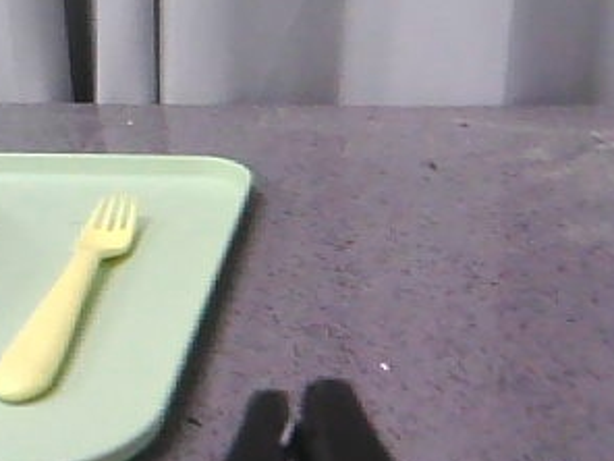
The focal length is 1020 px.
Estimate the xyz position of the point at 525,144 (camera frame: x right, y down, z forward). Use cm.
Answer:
(12.7, -5.0, 59.5)

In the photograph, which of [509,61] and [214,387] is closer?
[214,387]

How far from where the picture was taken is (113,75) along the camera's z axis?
0.684 metres

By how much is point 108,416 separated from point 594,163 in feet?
1.072

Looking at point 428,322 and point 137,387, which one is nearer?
point 137,387

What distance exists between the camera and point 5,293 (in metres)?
0.433

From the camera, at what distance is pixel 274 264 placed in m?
0.457

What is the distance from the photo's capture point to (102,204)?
20.08 inches

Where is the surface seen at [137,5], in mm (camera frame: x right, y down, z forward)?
(-111, -147, 661)

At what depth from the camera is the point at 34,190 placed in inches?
21.23

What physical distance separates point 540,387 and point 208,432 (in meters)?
0.118

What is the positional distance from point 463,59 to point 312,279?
27.1 centimetres

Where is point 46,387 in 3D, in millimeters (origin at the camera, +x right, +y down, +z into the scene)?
(-92, 55, 362)

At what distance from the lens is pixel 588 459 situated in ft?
1.075

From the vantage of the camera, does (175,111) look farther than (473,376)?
Yes

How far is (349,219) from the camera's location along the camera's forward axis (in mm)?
503

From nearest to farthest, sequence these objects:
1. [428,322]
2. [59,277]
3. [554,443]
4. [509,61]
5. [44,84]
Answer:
[554,443] < [428,322] < [59,277] < [509,61] < [44,84]

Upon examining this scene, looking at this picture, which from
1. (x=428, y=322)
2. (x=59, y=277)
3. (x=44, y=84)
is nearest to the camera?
(x=428, y=322)

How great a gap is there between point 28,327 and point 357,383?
127mm

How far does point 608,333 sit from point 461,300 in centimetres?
5.9

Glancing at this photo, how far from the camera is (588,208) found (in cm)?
50.8

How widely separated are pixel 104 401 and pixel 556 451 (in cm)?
15.3

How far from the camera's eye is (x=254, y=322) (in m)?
0.410
